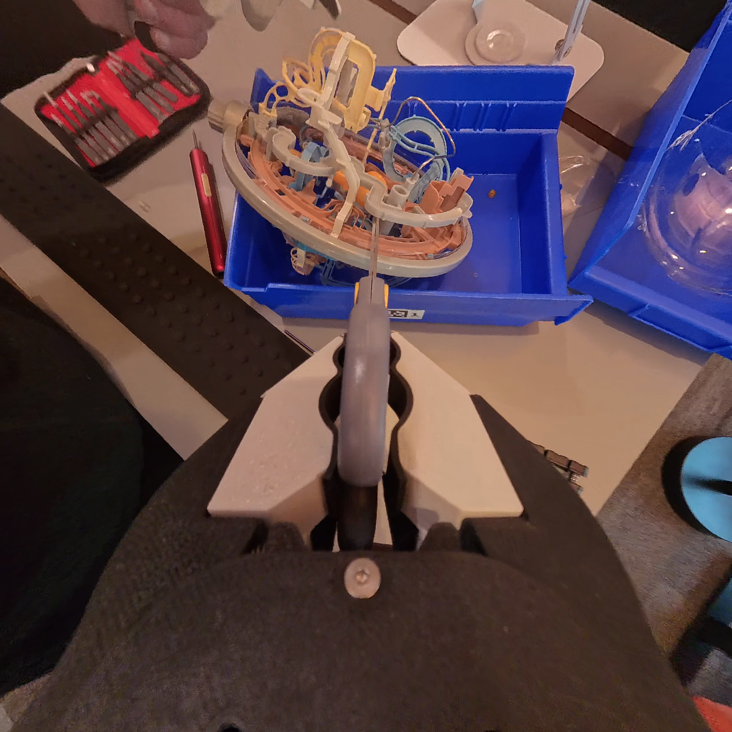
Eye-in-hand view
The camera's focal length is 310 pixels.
The nearer to the camera, of the surface at x=407, y=154 and the surface at x=339, y=296, is the surface at x=339, y=296.
The z-distance from the camera to the surface at x=526, y=74 is 0.268m.
The surface at x=699, y=292 appears at a camera distance of 0.290m.
For the surface at x=22, y=625 versus the surface at x=606, y=275, closer to the camera is the surface at x=22, y=625.
The segment joining the surface at x=632, y=390 and the surface at x=407, y=154 has a length of 0.328m.
Seen from the camera, the surface at x=632, y=390 lies at a depth of 0.309m.
